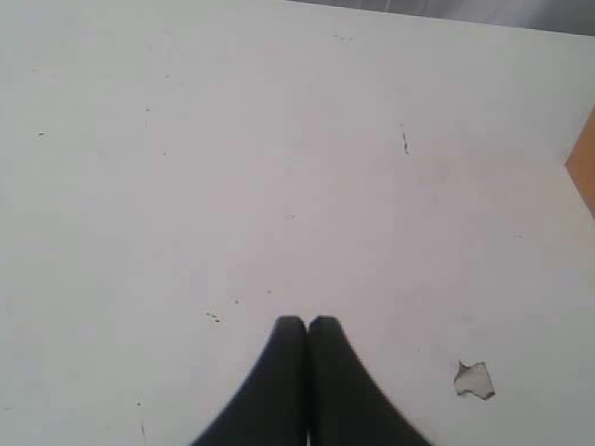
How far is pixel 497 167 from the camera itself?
17.09 inches

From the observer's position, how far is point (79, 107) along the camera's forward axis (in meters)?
0.44

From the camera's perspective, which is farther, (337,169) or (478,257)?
(337,169)

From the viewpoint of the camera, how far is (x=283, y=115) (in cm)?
46.3

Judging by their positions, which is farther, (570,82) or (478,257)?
(570,82)

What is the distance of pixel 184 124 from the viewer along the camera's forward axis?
440mm

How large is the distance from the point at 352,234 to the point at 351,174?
65mm

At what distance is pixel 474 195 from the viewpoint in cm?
40.5

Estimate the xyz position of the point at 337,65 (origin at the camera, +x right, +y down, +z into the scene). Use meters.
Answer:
(0.038, -0.150, 0.539)

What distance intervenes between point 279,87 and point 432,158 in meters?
0.15

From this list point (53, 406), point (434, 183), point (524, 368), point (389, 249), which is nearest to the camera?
point (53, 406)

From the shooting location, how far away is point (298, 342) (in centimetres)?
10.3

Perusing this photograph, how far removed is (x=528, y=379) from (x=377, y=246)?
112 millimetres

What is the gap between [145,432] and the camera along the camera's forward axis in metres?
0.26

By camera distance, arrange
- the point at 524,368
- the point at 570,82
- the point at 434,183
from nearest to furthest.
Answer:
1. the point at 524,368
2. the point at 434,183
3. the point at 570,82

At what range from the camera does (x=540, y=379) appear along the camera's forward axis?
0.966 ft

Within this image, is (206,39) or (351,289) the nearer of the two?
(351,289)

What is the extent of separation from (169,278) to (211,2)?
410mm

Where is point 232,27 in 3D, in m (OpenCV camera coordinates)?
(-0.067, -0.202, 0.583)

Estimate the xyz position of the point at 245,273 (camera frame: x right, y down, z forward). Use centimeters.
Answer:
(-3.0, 2.9, 32.9)

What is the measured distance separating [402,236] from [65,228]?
0.678 ft

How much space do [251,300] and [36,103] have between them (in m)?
0.26

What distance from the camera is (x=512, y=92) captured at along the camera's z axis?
0.53 m
